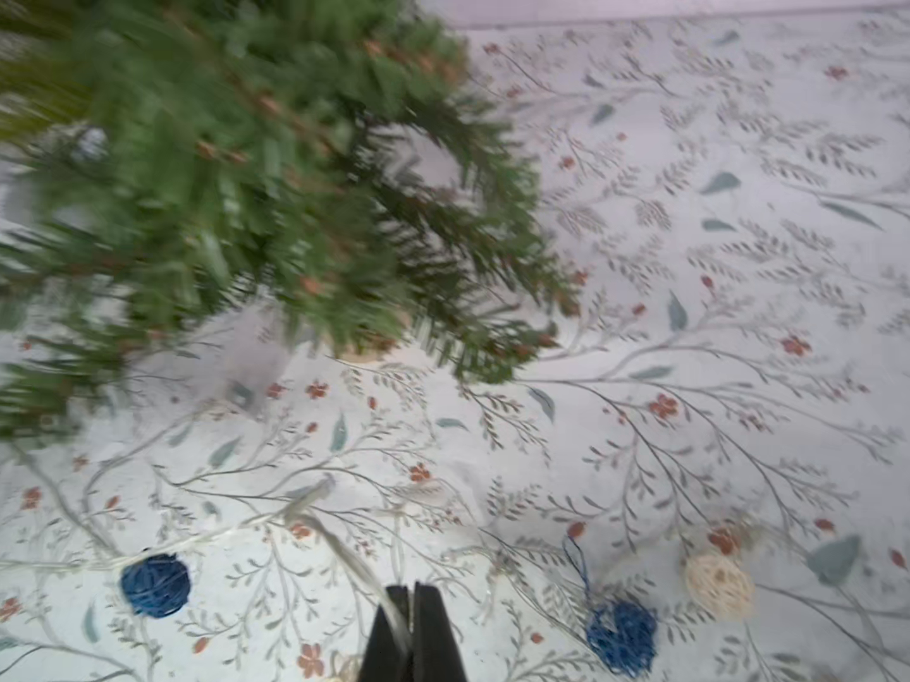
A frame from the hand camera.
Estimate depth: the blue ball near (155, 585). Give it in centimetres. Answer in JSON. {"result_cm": 29.6}
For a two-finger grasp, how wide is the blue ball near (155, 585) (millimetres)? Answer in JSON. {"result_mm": 48}
